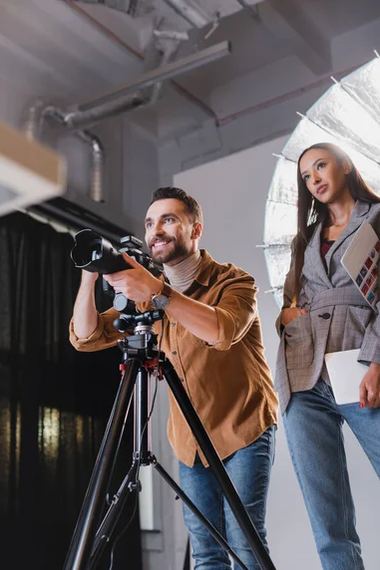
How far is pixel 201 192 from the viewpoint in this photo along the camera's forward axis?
8.98 ft

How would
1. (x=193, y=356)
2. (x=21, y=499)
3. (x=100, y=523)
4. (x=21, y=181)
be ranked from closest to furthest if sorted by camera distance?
1. (x=21, y=181)
2. (x=100, y=523)
3. (x=193, y=356)
4. (x=21, y=499)

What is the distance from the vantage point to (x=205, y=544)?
1264 mm

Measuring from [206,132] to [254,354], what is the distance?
2.68 m

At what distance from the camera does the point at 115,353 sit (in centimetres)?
317

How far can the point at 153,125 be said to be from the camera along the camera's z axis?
399 cm

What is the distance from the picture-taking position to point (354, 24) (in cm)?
336

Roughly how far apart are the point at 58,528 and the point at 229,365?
1.61 meters

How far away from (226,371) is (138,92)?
7.60 feet

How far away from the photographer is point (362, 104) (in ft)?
5.59

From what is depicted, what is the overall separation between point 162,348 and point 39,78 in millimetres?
2271

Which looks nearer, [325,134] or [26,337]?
[325,134]

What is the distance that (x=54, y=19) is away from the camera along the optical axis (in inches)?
121

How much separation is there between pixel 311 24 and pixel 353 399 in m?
2.72

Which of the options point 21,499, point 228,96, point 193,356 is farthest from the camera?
point 228,96

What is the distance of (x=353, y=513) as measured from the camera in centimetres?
130

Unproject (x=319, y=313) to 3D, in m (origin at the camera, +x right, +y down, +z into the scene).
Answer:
(0.30, 0.07, 1.39)

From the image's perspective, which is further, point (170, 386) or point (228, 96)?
point (228, 96)

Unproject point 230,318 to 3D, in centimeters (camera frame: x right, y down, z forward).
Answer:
(8, 7, 123)

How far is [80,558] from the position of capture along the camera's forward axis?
88 cm

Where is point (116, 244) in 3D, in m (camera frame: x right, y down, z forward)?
(-0.42, -0.23, 3.43)

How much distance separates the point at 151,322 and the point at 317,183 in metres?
0.64

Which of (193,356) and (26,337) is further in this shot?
(26,337)
